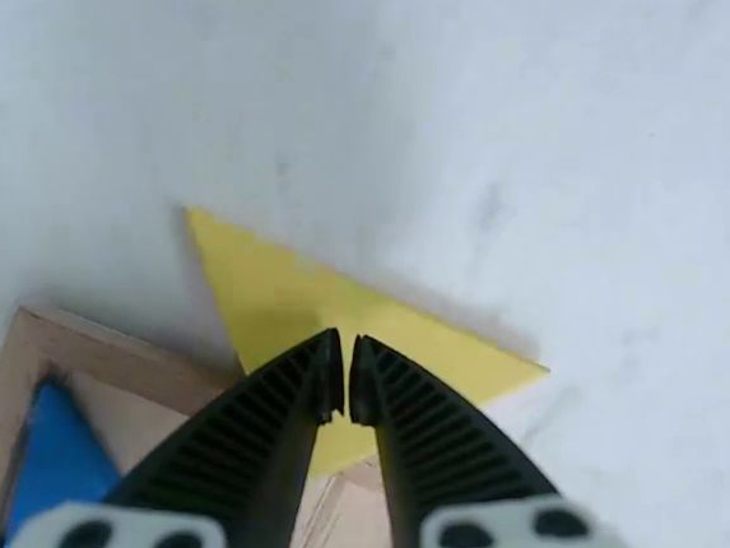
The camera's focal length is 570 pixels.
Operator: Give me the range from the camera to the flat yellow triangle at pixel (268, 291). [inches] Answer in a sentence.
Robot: In this image, the depth of the flat yellow triangle at pixel (268, 291) is roughly 6.0 in.
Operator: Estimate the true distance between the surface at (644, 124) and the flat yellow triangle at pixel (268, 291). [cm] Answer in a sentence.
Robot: In the real scene, the surface at (644, 124) and the flat yellow triangle at pixel (268, 291) are separated by 10.8 cm, point to point.
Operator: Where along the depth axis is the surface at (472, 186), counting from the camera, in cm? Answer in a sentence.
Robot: The surface at (472, 186) appears at a camera distance of 15.2 cm.
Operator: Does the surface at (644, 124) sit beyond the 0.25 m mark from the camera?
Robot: No.
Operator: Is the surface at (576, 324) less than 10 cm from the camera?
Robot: No.
